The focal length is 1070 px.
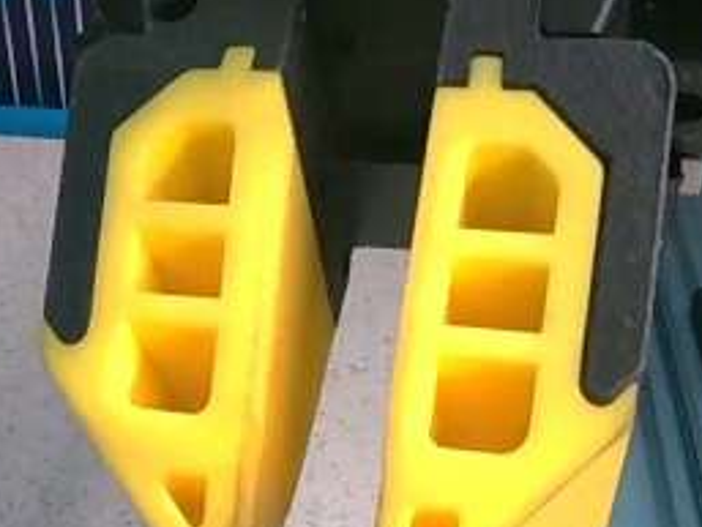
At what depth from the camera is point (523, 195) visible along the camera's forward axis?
12.0 cm

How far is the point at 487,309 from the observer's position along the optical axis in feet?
0.388

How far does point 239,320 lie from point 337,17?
0.152 feet

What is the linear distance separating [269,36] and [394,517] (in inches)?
2.28

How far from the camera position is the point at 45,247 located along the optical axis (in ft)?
1.948

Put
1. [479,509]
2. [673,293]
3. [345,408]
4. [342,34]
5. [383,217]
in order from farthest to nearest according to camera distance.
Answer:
[673,293] > [345,408] > [383,217] > [342,34] > [479,509]

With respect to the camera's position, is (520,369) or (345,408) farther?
(345,408)

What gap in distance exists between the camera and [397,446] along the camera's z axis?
11.0 centimetres

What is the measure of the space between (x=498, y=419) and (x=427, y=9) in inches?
2.12

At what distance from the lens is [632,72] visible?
0.381 feet

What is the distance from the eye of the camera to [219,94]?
0.123m

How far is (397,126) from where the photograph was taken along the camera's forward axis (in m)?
0.156

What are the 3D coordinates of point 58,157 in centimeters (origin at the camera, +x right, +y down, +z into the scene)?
(-19.2, -7.0, 69.2)

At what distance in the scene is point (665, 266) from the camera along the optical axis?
58.6cm

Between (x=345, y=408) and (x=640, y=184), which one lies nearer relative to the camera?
(x=640, y=184)

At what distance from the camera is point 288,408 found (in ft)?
0.430

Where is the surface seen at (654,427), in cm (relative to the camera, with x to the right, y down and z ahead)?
(13.4, 7.3, 47.4)

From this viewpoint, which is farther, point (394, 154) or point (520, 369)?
point (394, 154)

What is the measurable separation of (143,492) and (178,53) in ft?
0.169

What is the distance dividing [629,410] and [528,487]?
0.013 m

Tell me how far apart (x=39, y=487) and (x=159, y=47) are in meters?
0.340

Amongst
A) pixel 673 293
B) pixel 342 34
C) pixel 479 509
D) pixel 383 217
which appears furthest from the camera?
pixel 673 293

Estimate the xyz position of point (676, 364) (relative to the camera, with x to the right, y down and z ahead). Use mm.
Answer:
(153, 48, 507)
